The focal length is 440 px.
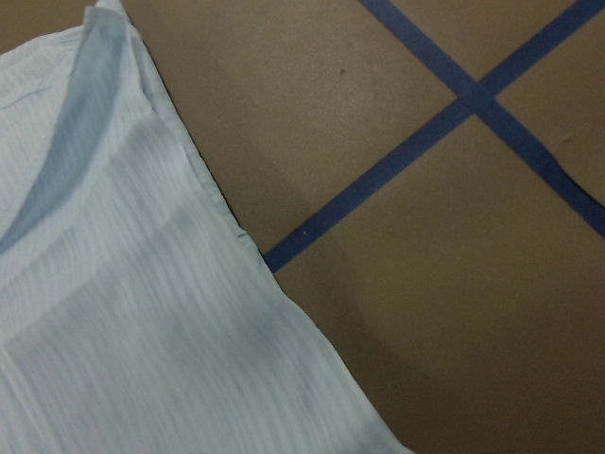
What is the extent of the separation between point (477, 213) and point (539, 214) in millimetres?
22

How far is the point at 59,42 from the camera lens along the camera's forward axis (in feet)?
0.881

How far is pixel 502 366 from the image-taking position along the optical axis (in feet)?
0.534

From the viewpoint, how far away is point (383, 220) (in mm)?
187

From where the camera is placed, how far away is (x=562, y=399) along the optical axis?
15.5cm

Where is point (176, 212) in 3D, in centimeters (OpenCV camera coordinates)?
(-5.9, -0.6, 20.3)

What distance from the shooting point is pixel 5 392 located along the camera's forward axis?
222mm

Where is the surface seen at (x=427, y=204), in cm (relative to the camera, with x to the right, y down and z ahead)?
(5.2, -0.9, 18.3)

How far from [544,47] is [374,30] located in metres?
0.074

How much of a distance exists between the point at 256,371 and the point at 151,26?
0.654ft

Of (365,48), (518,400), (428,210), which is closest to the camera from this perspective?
(518,400)

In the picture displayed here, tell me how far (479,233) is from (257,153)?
107 mm

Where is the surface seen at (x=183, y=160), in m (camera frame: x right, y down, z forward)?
(-0.056, -0.031, 0.205)

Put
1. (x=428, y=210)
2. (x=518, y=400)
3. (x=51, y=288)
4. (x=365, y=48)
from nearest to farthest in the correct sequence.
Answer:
1. (x=518, y=400)
2. (x=428, y=210)
3. (x=365, y=48)
4. (x=51, y=288)

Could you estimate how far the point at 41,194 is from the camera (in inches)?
9.69

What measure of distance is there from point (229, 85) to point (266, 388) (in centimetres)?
14.8

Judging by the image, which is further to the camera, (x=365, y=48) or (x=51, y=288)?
(x=51, y=288)

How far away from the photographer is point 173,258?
0.663 ft

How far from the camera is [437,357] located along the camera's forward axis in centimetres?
17.0

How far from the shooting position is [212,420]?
0.618 ft

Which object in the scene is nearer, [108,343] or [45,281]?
[108,343]

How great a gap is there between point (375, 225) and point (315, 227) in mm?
27
